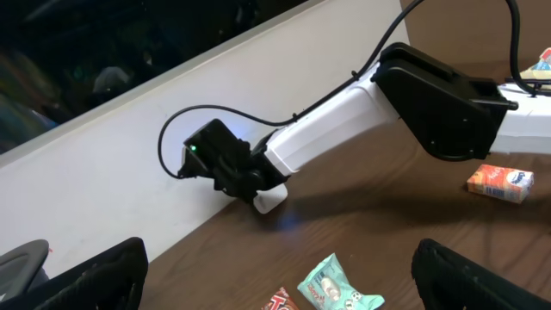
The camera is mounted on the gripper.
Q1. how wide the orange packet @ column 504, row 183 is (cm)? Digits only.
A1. 5

